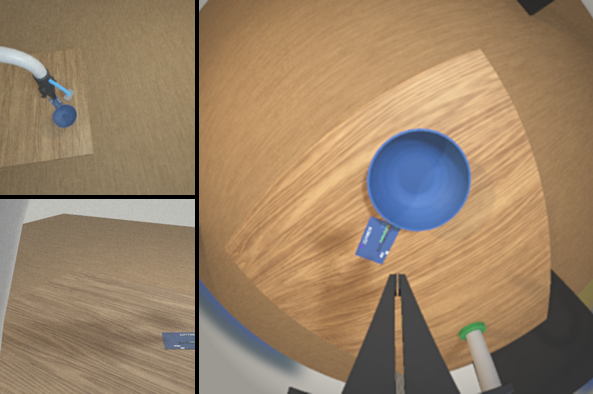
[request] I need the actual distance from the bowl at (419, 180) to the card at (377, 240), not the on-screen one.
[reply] Looks like 0.125 meters.
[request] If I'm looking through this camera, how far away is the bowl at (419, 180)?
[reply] Estimated at 0.259 meters.
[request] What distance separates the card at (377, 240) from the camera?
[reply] Somewhere near 0.293 meters.
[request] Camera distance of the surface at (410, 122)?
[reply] Roughly 0.237 meters.
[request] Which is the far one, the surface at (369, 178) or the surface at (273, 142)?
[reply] I think the surface at (273, 142).
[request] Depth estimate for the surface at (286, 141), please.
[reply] It's 1.052 meters away.
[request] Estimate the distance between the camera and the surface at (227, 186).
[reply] It's about 1.134 meters away.
